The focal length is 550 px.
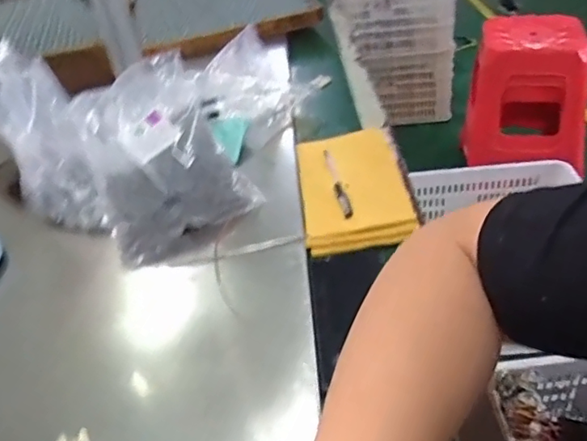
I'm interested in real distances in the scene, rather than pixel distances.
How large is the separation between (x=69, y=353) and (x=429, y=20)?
1.986 metres

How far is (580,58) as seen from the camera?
1.597m

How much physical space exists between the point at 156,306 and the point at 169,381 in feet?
0.327

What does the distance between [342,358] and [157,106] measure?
0.462 m

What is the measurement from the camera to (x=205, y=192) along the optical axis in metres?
0.657

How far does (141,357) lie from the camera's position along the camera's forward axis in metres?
0.735

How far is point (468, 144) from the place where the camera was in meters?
2.034

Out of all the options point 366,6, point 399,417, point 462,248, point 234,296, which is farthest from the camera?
point 366,6

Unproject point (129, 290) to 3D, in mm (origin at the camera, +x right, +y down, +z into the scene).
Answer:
(-209, 88, 723)

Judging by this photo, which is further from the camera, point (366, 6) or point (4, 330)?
point (366, 6)

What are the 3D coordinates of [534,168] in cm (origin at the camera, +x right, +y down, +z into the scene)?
(65.0, -14.0, 147.0)

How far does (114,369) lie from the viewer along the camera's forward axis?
0.731 m

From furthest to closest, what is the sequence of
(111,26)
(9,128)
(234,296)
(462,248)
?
(111,26) → (234,296) → (9,128) → (462,248)

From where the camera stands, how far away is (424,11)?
7.191ft

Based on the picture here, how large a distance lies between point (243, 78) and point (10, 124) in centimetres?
43.0

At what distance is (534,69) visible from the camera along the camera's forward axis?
1.620m

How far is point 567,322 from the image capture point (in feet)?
0.954

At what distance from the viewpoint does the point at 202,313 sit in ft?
2.430

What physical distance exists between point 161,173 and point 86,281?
0.183 m

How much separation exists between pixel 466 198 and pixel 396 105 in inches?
33.70

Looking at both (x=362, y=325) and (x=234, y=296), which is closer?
(x=362, y=325)

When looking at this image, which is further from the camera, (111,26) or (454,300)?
(111,26)

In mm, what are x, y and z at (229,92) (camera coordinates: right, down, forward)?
(-111, -223, 957)
